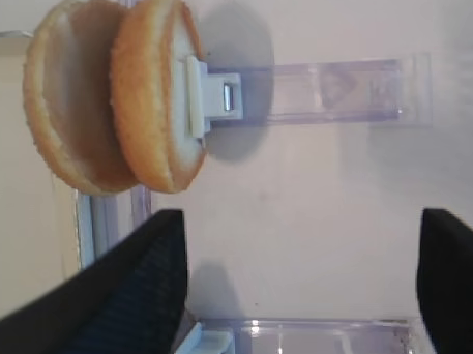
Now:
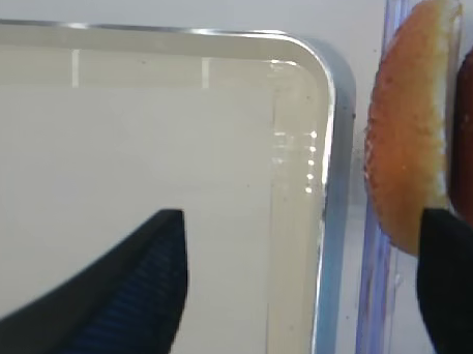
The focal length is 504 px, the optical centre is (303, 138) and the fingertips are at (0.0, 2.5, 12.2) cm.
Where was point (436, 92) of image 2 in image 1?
[37, 71]
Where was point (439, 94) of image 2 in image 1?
[38, 72]
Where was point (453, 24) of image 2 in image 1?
[59, 19]
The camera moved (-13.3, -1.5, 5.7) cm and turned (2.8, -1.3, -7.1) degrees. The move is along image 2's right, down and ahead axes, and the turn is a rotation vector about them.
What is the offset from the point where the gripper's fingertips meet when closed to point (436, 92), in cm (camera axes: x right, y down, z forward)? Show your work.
Same point in image 1: (37, 71)
Lens distortion: small
Corrected for the turn = (37, 71) rotated by (-2.8, 1.3, 7.1) degrees = (62, 65)
Shift in x = 62 - 436 = -374 px
Pixels from centre = 62 - 303 = -241 px
Depth = (focal length · move right - pixels from centre · move ahead) / shift = (504 · (-13.3) - (-241) · 5.7) / (-374) = (-6703.2 - (-1373.7)) / (-374) = -5329.5 / (-374) = 14.2 cm
Right of the camera = (x - centre x) · depth / focal length = (436 - 303) · 14.2 / 504 = 3.7 cm
Down from the camera = (y - centre y) · depth / focal length = (92 - 138) · 14.2 / 504 = -1.3 cm
Offset = (right, down, depth) - fingertips = (3.7, -1.3, 14.2) - (0.0, 2.5, 12.2) = (3.7, -3.8, 2.0) cm
Between the fingers? no
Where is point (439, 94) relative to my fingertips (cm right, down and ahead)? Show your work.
Same point in image 1: (38, 72)
Lens distortion: small
Corrected for the turn = (38, 72) rotated by (-2.8, 1.3, 7.1) degrees = (63, 67)
Shift in x = 63 - 439 = -376 px
Pixels from centre = 63 - 303 = -240 px
Depth = (focal length · move right - pixels from centre · move ahead) / shift = (504 · (-13.3) - (-240) · 5.7) / (-376) = (-6703.2 - (-1368)) / (-376) = -5335.2 / (-376) = 14.2 cm
Right of the camera = (x - centre x) · depth / focal length = (439 - 303) · 14.2 / 504 = 3.8 cm
Down from the camera = (y - centre y) · depth / focal length = (94 - 138) · 14.2 / 504 = -1.2 cm
Offset = (right, down, depth) - fingertips = (3.8, -1.2, 14.2) - (0.0, 2.5, 12.2) = (3.8, -3.7, 2.0) cm
Between the fingers? no
